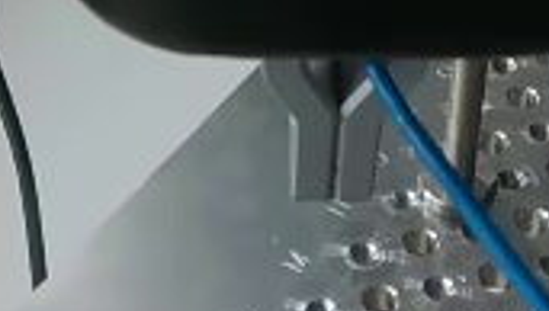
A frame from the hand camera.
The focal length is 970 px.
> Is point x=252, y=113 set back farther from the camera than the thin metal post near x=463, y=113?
yes
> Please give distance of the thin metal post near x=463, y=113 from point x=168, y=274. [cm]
8.0 centimeters
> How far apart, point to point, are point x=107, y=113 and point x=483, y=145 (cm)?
105.2 centimeters
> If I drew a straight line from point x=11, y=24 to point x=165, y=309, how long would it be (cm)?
126.5 centimeters
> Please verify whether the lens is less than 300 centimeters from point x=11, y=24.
yes
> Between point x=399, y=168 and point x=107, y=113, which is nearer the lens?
point x=399, y=168
